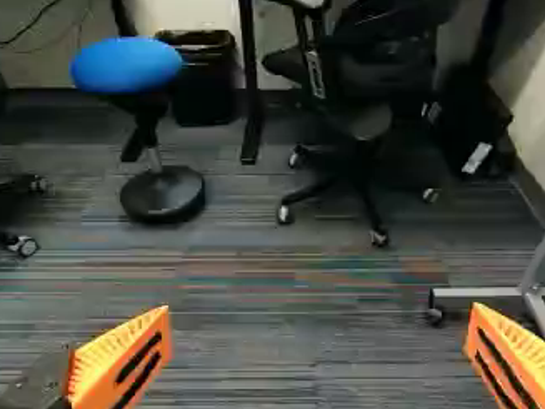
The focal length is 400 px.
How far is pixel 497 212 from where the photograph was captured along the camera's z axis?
150.1cm

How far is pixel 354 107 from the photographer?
1.369 metres

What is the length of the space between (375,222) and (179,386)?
2.686ft

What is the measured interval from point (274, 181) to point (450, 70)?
1.099 metres

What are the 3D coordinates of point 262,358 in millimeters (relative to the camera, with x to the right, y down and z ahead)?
(-26, 421, 1075)

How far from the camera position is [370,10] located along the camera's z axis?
3.346 ft

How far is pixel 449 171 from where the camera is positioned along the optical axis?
174.5cm

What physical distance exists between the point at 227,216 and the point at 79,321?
1.994ft

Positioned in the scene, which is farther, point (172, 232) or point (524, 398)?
point (172, 232)

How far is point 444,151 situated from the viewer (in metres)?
1.866

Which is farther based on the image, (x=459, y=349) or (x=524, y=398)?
(x=459, y=349)

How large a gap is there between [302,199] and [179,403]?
819 mm

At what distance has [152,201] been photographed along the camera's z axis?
1.538 meters

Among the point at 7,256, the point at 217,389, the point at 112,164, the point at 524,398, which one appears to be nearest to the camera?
the point at 524,398

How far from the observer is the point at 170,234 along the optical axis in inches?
58.69

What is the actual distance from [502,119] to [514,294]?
2.684 ft

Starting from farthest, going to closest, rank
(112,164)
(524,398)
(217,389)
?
(112,164) > (217,389) > (524,398)

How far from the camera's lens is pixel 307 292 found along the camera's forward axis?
1245 mm

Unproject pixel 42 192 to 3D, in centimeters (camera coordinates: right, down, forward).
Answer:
(-93.7, -4.5, 172.6)

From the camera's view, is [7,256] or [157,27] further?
[157,27]

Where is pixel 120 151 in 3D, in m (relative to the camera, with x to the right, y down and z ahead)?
(-0.711, -0.250, 1.972)

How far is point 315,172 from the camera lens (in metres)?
1.764

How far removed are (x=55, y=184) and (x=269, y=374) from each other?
1.278m
